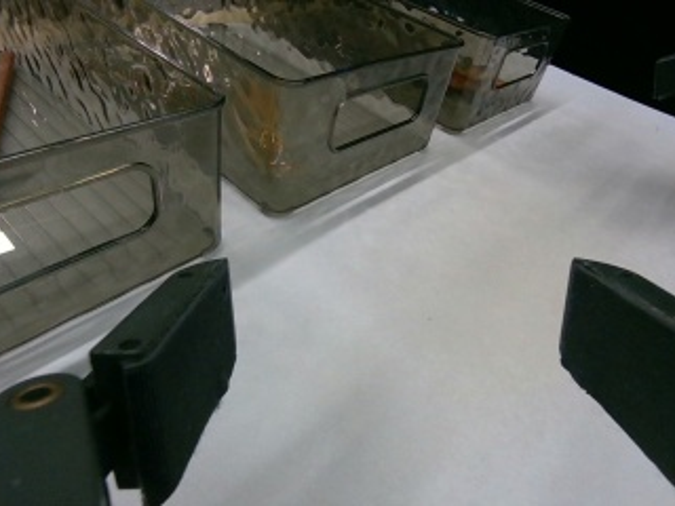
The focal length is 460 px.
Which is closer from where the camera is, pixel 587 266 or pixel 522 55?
pixel 587 266

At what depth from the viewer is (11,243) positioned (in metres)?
0.20

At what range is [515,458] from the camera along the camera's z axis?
0.555 ft

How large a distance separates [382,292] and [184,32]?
0.16 m

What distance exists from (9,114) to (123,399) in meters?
0.29

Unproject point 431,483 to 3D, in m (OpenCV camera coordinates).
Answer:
(0.033, 0.081, 0.158)

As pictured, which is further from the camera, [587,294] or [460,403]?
[460,403]

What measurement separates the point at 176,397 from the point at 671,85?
352 millimetres

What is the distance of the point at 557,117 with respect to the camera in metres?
0.42

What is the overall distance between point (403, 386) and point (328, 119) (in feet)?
0.44

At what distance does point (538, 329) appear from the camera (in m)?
0.22

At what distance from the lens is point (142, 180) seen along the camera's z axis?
7.09 inches

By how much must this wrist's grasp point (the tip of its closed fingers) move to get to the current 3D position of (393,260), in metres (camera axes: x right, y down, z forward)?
(0.014, -0.004, 0.128)

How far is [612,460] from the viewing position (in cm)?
17.4

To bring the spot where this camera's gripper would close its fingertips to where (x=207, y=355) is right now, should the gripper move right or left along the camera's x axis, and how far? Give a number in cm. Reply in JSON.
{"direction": "left", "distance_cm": 3.8}

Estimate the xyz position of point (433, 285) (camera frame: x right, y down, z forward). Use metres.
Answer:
(0.049, 0.017, 0.232)

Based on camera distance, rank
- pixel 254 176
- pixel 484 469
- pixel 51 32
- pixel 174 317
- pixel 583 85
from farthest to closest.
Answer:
1. pixel 583 85
2. pixel 51 32
3. pixel 254 176
4. pixel 484 469
5. pixel 174 317

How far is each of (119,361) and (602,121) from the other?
0.49 meters

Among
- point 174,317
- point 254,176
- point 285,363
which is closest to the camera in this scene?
point 174,317

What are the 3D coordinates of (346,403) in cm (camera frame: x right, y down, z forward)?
(0.4, 5.8, 17.7)

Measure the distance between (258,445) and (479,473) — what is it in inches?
3.16

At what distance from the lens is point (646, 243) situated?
0.29m

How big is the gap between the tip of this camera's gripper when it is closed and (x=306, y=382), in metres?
0.09

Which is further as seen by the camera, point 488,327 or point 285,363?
point 488,327

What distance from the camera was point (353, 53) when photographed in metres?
0.35

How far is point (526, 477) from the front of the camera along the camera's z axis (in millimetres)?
164

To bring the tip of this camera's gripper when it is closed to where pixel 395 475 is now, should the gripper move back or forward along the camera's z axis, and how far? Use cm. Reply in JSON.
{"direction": "forward", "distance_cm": 4.6}
